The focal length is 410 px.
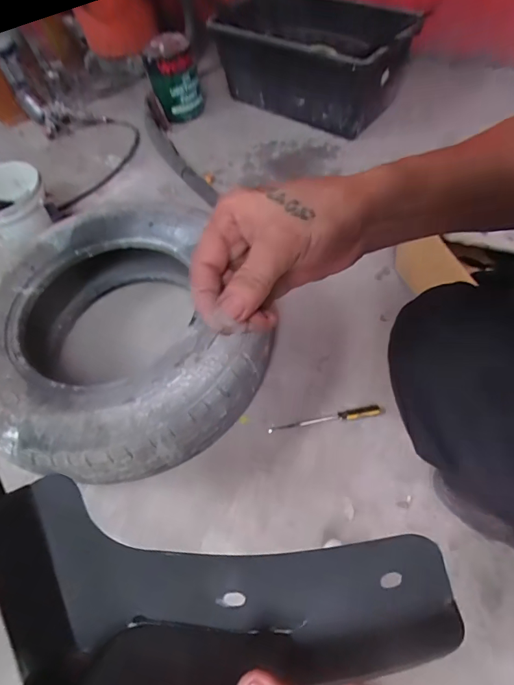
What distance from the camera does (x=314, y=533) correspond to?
69.7cm

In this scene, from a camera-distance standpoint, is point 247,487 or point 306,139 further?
point 306,139

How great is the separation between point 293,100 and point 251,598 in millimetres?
1251

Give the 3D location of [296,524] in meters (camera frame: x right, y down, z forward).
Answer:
(0.068, 0.313, 0.707)

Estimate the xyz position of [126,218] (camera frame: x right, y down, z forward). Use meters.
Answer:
(-0.275, -0.263, 0.861)

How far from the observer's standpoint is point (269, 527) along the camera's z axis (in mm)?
711

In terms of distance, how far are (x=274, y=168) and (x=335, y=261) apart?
968 mm

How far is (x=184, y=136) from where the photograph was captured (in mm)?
1188

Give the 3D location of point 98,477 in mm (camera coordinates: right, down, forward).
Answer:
(-255, 218, 660)

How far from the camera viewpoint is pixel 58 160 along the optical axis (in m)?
1.328

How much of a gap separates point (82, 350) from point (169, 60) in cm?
83.4

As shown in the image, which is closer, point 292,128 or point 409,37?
point 409,37

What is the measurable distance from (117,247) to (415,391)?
69.1cm

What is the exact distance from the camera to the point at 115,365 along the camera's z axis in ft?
3.122

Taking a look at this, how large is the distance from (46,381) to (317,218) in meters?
0.616

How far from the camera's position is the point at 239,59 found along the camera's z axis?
1101mm

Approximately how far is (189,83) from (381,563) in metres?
1.327

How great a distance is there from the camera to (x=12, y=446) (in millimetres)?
635

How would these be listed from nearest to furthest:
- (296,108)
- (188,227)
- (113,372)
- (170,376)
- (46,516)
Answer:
(46,516) < (170,376) < (188,227) < (113,372) < (296,108)

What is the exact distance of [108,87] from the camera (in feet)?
4.942

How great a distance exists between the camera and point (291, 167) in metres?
1.172

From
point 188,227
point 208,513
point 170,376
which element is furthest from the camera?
point 188,227

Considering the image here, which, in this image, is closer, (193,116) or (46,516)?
(46,516)
